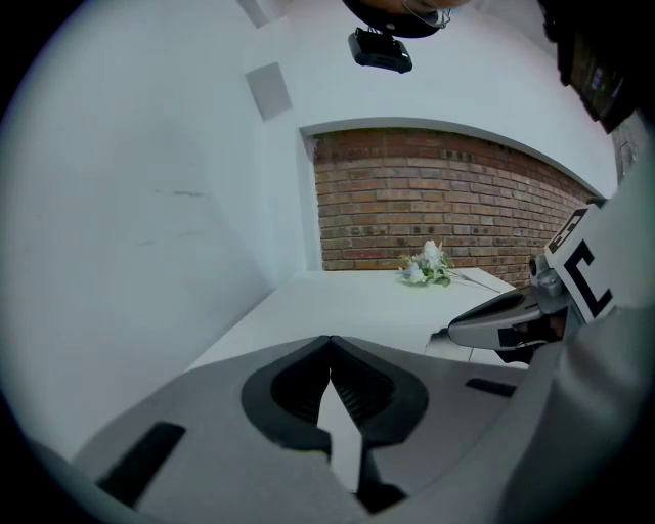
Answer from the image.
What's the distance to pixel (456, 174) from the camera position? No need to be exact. ~61 cm
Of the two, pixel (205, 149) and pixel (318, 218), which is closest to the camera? pixel (205, 149)
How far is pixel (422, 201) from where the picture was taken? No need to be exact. ~69 cm
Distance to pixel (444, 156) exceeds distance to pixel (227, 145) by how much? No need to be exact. ~24 cm
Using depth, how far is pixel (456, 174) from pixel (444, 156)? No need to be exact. ~12 cm
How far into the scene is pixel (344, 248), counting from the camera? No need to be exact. ~82 cm
